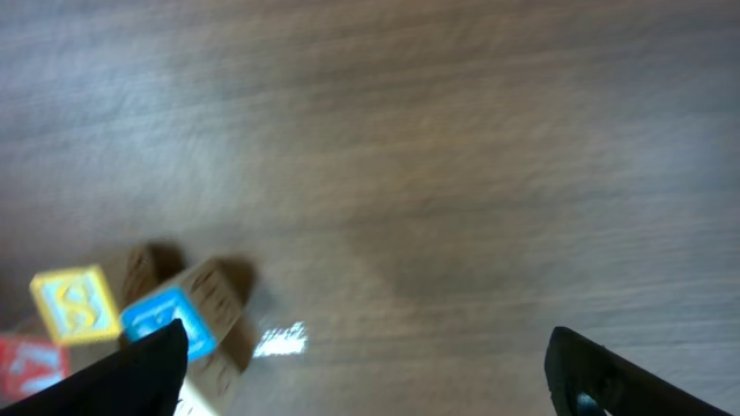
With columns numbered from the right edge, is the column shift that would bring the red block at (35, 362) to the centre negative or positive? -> negative
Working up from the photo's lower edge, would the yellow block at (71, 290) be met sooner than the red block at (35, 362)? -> no
